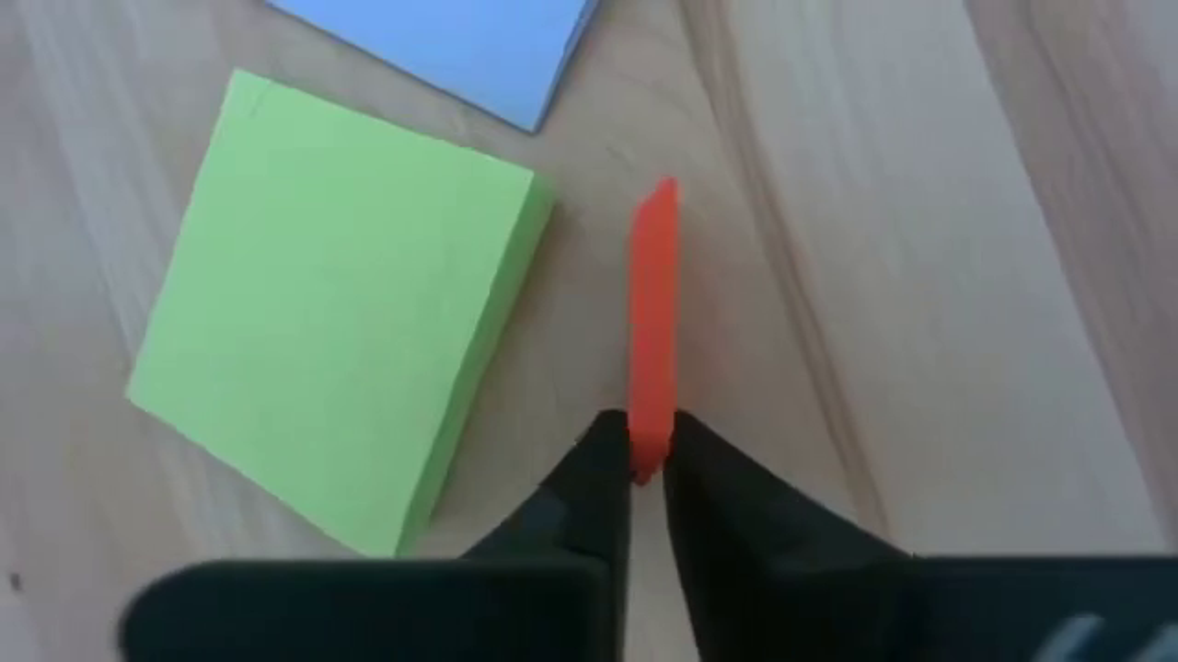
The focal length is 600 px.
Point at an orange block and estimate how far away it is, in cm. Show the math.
Position in the image: (652, 322)
Opposite edges: (650, 479), (655, 186)
Size in pixels = √((655 - 650)² + (479 - 186)²) = 293 px
True size ≈ 5.1 cm
Depth = focal length × true size / size in pixels = 600 × 5.1 / 293 = 10.4 cm
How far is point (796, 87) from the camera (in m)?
0.111
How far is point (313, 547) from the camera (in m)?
0.128
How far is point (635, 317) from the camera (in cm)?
10.1
